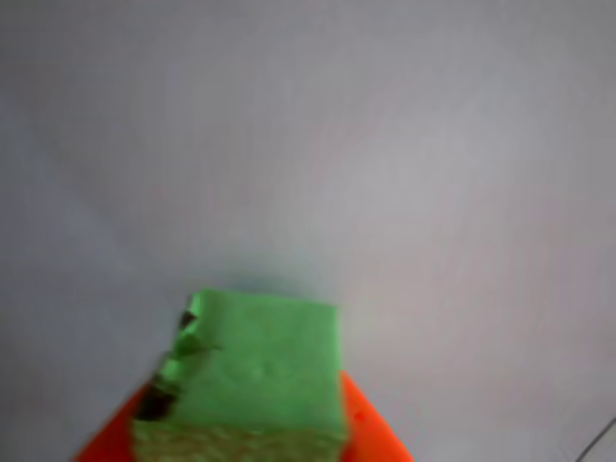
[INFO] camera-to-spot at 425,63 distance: 6 centimetres
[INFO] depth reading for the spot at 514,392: 8 centimetres
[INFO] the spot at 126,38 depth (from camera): 6 centimetres
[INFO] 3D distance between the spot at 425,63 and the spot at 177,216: 6 centimetres
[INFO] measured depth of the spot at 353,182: 7 centimetres
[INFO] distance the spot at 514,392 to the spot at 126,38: 11 centimetres
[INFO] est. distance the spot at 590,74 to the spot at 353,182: 5 centimetres
